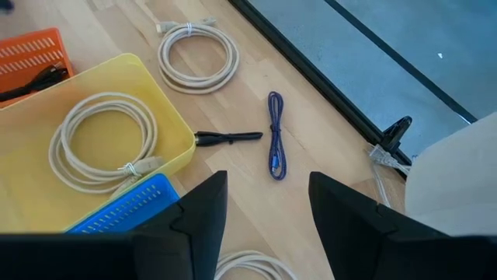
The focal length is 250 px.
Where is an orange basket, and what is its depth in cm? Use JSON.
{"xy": [33, 50], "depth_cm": 39.5}
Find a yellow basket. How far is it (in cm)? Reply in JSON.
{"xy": [47, 205], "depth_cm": 34.3}
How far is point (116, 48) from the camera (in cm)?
45.4
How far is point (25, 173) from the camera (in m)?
0.356
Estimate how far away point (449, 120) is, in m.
1.497
